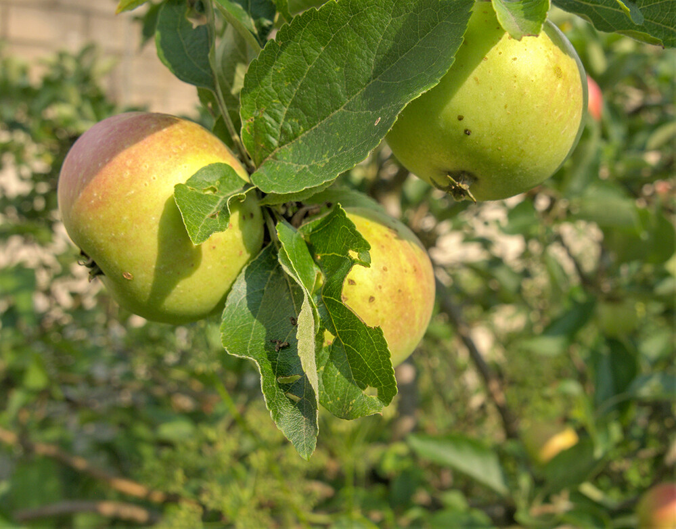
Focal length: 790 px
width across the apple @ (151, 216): 7.0 cm
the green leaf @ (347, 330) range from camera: 24.6 cm
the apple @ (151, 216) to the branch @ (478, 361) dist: 30.7 cm
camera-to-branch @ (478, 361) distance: 50.7 cm
